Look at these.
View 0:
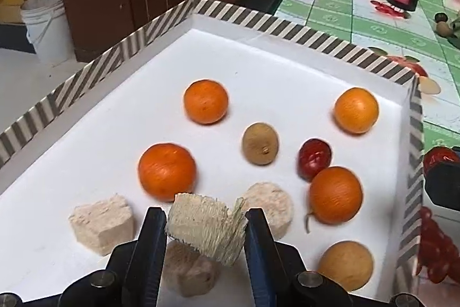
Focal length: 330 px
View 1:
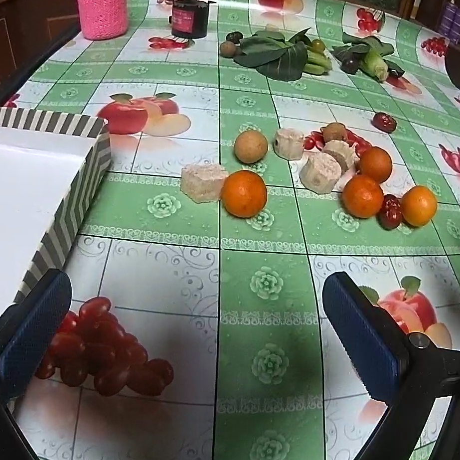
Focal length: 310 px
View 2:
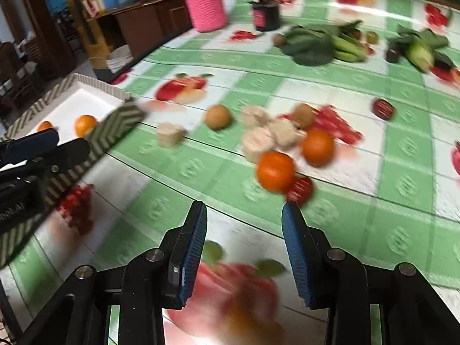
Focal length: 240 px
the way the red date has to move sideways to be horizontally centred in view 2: left.
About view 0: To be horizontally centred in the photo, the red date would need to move left.
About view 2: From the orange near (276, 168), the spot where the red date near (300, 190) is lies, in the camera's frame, 17 mm to the right, 15 mm down and 9 mm back.
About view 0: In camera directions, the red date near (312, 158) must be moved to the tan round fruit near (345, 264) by 1 mm to the right, 47 mm down and 55 mm back.
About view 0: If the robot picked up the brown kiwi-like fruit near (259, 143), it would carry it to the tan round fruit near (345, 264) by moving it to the right in the frame.
